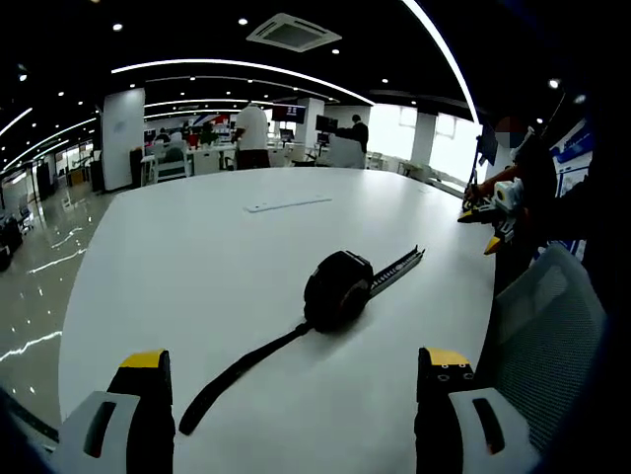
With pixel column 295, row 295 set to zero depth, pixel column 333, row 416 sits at -13.6 cm.
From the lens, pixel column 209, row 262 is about 32.5 cm away.
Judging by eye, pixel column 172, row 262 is 31.0 cm from the camera.
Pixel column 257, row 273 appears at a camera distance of 31.5 cm.
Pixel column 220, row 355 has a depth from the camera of 18.8 cm.
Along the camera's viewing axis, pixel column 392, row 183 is 120.2 cm out.
